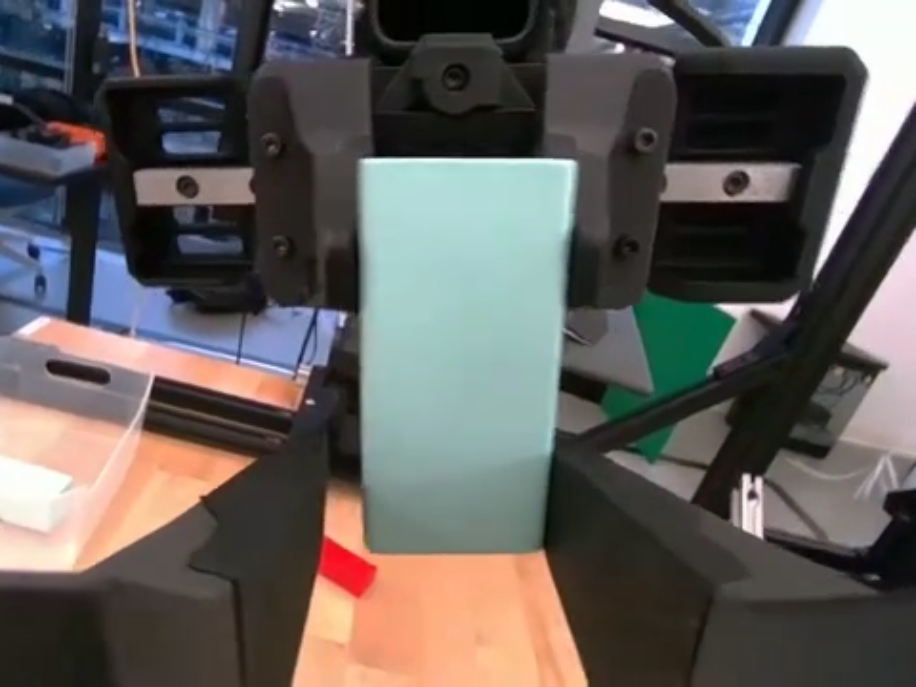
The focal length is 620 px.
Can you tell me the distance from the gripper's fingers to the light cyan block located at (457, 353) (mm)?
roughly 22 millimetres
